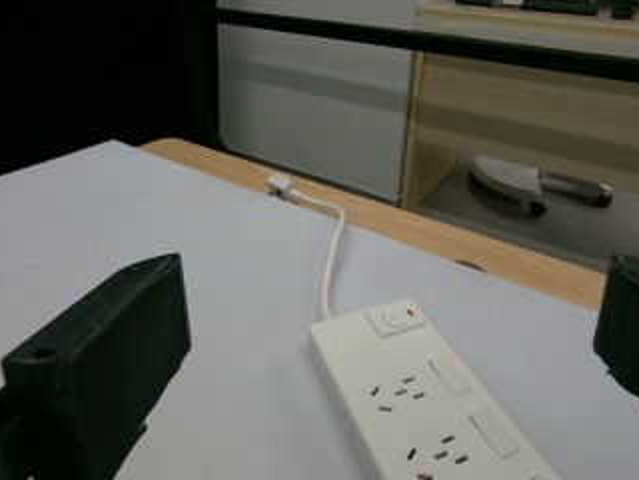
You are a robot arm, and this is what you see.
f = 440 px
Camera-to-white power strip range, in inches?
10.1 in.

